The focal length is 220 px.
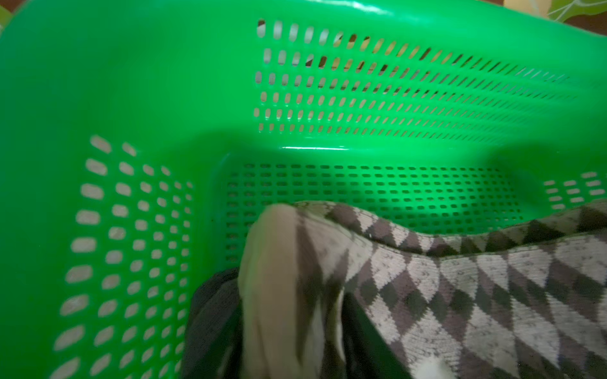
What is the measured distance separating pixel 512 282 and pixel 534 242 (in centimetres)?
3.2

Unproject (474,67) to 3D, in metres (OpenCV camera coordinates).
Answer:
(0.101, -0.068, 0.128)

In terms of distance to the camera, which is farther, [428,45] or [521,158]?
[521,158]

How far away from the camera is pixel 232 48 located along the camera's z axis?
0.331 ft

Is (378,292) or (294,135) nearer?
(378,292)

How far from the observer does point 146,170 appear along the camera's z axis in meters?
0.106

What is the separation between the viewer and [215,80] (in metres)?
0.111

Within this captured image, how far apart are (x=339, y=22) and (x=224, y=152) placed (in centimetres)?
10.3

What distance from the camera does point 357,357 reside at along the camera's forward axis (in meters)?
0.073

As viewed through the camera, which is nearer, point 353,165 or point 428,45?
point 428,45

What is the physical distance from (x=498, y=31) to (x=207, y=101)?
0.158 meters

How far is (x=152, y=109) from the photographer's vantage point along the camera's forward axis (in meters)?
0.099

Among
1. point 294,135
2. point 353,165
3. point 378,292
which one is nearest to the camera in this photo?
point 378,292

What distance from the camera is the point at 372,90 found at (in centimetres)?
13.6

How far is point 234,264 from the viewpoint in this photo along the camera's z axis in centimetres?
14.3

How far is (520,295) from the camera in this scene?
0.149 meters

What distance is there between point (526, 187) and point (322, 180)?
0.216m

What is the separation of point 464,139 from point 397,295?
0.465 feet

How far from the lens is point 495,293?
14.9cm

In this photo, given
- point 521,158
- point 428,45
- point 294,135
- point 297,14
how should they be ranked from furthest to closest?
point 521,158
point 294,135
point 428,45
point 297,14

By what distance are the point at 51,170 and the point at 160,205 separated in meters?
0.048

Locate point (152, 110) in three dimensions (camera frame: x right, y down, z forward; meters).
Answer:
(-0.070, -0.035, 0.099)

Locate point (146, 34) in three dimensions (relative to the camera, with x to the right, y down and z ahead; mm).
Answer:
(-59, -54, 79)
